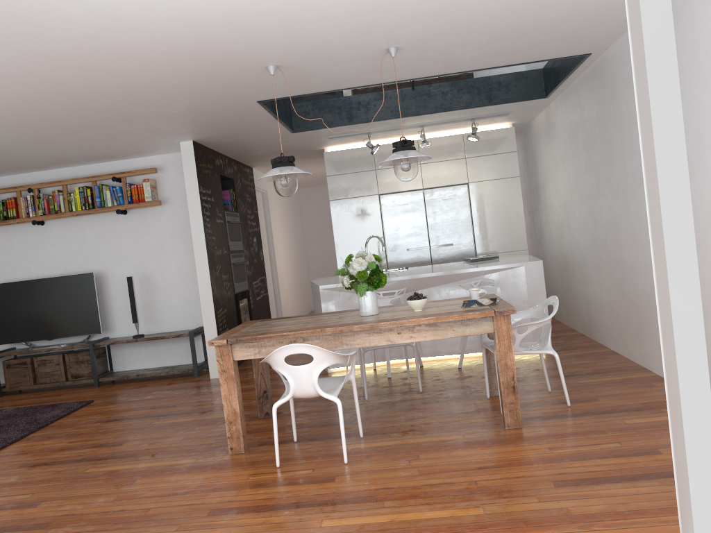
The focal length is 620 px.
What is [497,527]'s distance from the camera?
2528mm

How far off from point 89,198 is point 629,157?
5.54 m

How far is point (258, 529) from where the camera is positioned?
9.08ft

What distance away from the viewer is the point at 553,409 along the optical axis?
403cm

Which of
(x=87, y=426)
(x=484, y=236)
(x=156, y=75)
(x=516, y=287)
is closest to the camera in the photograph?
(x=156, y=75)

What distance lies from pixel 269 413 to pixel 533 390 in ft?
6.49

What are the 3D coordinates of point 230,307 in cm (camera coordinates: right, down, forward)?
(-143, 47, 702)

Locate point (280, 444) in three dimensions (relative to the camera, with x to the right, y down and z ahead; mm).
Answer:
(-482, 1149, 3973)

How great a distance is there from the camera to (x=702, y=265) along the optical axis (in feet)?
12.0

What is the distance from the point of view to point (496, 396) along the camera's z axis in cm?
449

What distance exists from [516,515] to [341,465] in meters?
1.15

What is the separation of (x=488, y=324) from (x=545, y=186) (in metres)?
4.21

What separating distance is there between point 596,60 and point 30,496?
16.9ft

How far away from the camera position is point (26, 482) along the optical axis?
3818mm

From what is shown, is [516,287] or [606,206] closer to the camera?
[606,206]

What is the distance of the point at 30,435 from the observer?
500 centimetres

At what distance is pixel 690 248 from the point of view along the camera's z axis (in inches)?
70.2

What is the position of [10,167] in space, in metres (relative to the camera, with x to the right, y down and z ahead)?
(-3.75, -1.08, 6.70)

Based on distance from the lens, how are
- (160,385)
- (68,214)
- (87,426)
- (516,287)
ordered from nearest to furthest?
(87,426)
(516,287)
(160,385)
(68,214)

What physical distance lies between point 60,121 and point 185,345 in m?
2.98

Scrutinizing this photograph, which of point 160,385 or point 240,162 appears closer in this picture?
point 160,385

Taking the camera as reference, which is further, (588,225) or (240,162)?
(240,162)

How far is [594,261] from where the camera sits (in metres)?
5.82
